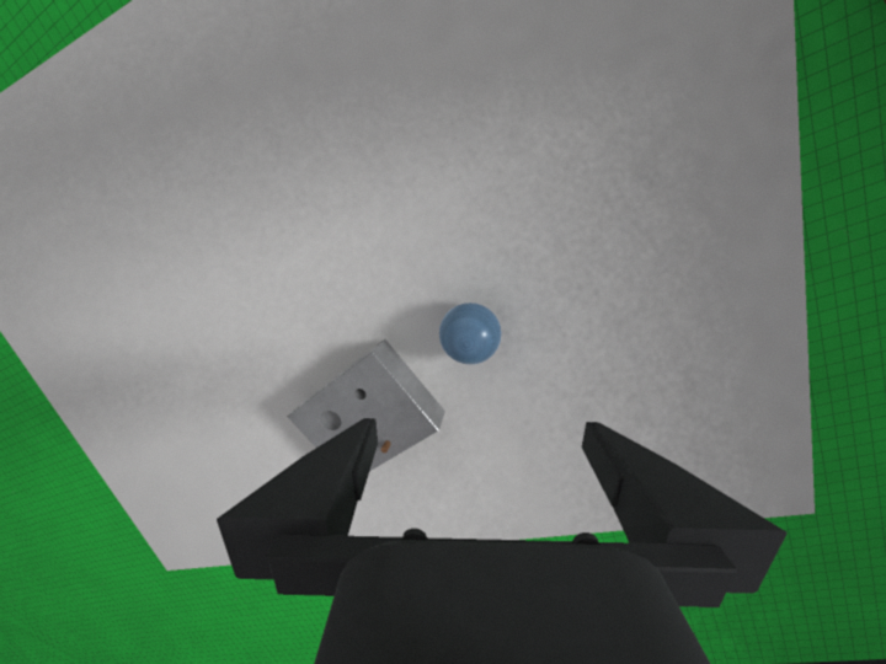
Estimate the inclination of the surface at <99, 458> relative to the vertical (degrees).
90°.
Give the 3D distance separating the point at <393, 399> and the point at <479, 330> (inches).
3.3 inches.
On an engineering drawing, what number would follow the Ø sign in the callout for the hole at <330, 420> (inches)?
0.7 inches.
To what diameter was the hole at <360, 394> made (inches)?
0.4 inches.
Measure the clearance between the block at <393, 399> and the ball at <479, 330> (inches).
1.6 inches.
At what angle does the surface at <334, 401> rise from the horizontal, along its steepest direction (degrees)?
0°.
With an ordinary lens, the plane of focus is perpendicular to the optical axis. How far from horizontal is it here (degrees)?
21°.
